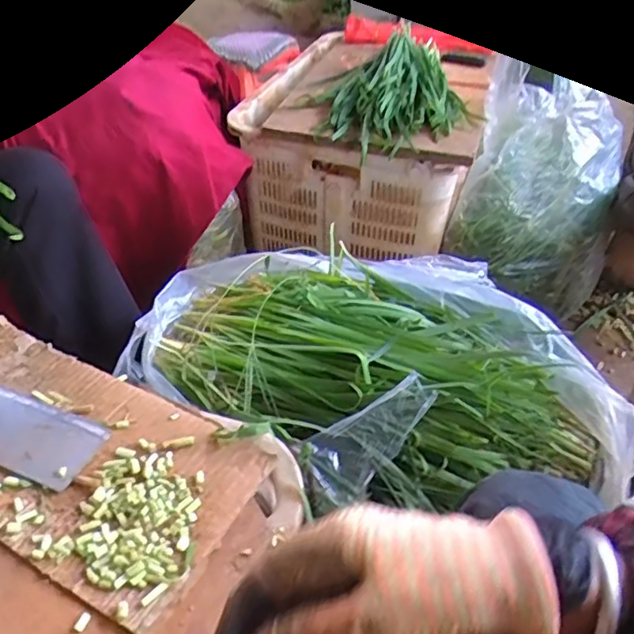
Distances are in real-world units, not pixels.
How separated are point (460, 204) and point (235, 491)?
0.74 meters

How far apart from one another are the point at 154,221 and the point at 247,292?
11.78 inches

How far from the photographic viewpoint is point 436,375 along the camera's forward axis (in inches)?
24.52

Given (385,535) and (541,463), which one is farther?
(541,463)

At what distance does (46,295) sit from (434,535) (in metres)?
0.66

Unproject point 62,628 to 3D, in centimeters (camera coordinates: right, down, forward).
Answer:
(-17.8, 21.8, 41.4)

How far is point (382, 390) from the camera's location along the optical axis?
2.018ft

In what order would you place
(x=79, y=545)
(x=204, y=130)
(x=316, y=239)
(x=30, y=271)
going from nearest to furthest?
1. (x=79, y=545)
2. (x=30, y=271)
3. (x=204, y=130)
4. (x=316, y=239)

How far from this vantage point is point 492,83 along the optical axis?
100.8cm

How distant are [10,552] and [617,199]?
3.228 ft

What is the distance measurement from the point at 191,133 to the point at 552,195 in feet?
1.95

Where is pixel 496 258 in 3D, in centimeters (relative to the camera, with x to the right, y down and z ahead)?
(31.5, -10.2, 104.3)

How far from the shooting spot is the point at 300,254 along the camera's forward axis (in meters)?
0.80

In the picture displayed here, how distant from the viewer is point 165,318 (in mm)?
727

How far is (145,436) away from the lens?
53.2 cm

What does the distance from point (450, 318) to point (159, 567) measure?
1.428 ft

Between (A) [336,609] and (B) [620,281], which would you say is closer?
(A) [336,609]

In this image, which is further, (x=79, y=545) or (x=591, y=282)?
(x=591, y=282)

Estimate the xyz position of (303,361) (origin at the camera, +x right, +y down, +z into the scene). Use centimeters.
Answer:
(-1.5, 5.0, 66.0)

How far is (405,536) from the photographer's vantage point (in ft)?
0.88

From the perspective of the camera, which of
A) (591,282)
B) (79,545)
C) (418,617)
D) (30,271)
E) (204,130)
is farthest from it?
(591,282)

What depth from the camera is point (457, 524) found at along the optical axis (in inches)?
10.88

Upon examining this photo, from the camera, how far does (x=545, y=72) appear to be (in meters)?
0.97
